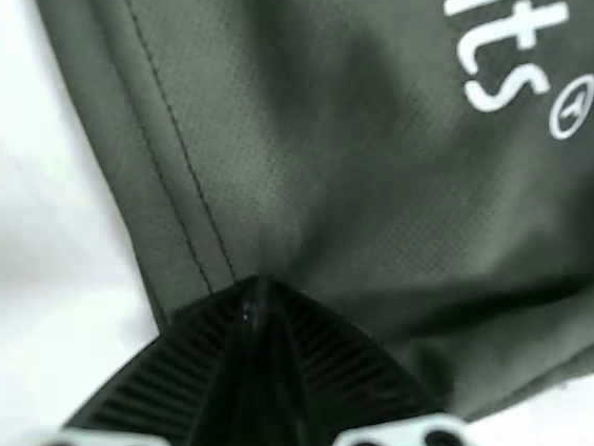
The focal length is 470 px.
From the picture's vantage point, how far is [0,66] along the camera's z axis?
0.10 m

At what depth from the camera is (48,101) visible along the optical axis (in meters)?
0.10

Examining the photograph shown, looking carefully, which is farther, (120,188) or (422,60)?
(120,188)

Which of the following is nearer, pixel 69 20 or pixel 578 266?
pixel 69 20

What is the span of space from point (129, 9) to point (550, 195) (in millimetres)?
95

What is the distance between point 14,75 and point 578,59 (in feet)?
0.38

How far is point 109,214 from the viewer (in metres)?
0.12

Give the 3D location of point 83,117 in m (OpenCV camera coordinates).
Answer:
(-0.046, -0.023, 0.103)

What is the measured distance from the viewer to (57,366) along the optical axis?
131 millimetres

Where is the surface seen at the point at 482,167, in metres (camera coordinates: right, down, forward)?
(0.037, -0.011, 0.095)

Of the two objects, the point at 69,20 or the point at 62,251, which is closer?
the point at 69,20

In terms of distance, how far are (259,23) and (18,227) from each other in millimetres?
77

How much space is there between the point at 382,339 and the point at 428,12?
81 mm

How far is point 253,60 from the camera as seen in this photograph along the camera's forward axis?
3.77 inches

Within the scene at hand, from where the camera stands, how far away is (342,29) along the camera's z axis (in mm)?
88

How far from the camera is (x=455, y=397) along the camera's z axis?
12.9 centimetres

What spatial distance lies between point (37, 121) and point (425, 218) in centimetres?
9.0

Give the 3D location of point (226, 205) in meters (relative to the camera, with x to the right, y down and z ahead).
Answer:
(-0.016, -0.004, 0.108)

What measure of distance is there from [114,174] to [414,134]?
0.07 m

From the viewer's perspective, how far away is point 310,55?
9.2cm

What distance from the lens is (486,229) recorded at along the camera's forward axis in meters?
0.10
